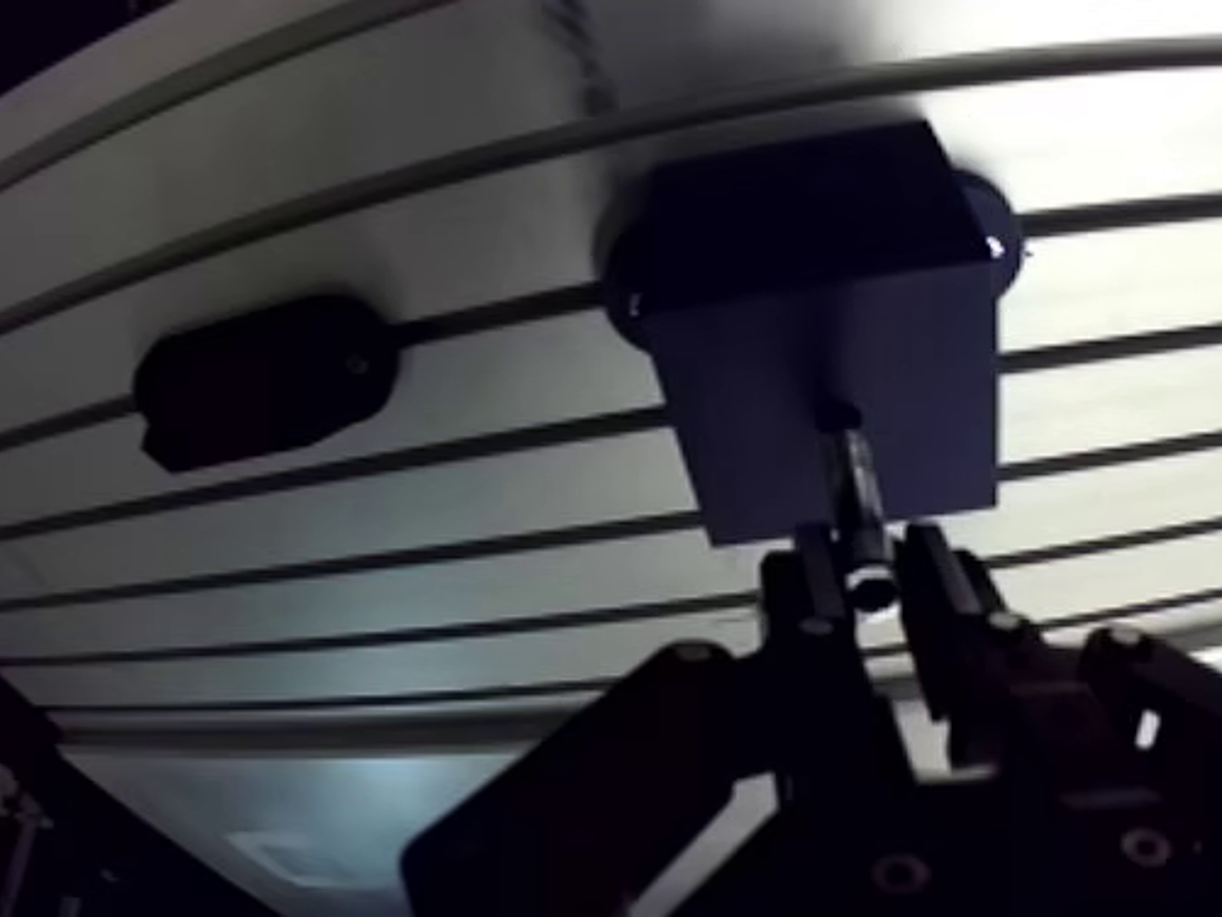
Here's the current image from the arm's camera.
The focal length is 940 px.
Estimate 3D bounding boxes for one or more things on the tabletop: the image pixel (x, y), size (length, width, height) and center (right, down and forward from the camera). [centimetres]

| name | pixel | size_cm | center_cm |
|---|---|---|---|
| black plastic part | [296, 374] | [9.5, 4.0, 2.7] | [-11.3, -2.5, 28.7] |

